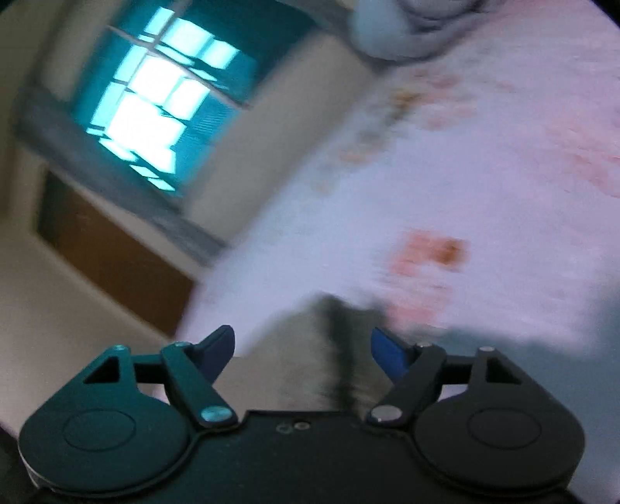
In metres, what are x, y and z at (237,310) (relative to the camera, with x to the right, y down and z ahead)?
(-0.151, 0.101, 0.627)

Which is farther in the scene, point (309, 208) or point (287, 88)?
point (287, 88)

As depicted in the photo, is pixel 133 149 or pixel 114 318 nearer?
pixel 133 149

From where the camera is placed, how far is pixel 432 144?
333 millimetres

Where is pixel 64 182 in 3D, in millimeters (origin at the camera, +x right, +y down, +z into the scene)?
(-1974, -679, 1679)

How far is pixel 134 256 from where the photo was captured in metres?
2.051

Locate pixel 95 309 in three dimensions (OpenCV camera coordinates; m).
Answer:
(-1.961, 0.413, 2.167)

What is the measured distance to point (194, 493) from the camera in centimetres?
3.5

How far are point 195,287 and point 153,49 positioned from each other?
1.841 meters

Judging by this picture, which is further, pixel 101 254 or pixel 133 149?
pixel 101 254

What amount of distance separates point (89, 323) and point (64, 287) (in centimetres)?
45.2

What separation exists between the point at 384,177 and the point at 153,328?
269.6 centimetres

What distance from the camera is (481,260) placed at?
0.589 ft

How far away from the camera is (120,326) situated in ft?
7.444

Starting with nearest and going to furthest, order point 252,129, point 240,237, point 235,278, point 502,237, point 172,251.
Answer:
point 502,237 < point 235,278 < point 240,237 < point 252,129 < point 172,251

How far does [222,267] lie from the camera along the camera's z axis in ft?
3.970

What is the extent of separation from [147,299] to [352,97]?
7.378 feet

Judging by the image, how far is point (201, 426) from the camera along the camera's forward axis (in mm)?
52

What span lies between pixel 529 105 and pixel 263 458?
35.3 cm

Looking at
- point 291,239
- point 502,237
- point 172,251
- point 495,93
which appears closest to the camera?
point 502,237

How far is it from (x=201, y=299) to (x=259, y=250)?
20.74 inches

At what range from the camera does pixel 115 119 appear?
1573 millimetres

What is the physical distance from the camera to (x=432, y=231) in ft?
0.802
